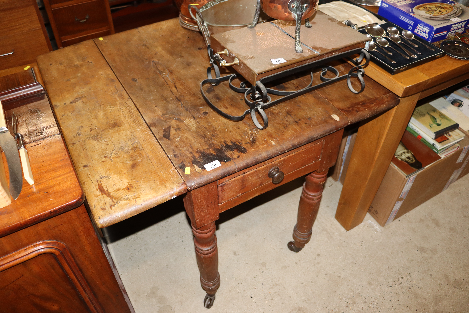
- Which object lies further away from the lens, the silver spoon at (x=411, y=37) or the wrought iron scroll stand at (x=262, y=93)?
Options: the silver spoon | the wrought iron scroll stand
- the silver spoon
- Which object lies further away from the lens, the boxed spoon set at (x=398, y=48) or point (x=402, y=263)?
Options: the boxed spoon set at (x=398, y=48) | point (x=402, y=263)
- point (x=402, y=263)
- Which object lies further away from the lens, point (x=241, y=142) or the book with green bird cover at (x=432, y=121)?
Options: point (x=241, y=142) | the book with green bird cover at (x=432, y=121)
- the book with green bird cover at (x=432, y=121)
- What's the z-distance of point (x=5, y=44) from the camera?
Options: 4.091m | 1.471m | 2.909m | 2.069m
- 2.069m
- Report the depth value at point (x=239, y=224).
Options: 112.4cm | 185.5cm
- 185.5cm
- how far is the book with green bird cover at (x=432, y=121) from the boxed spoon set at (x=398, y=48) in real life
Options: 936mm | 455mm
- 455mm
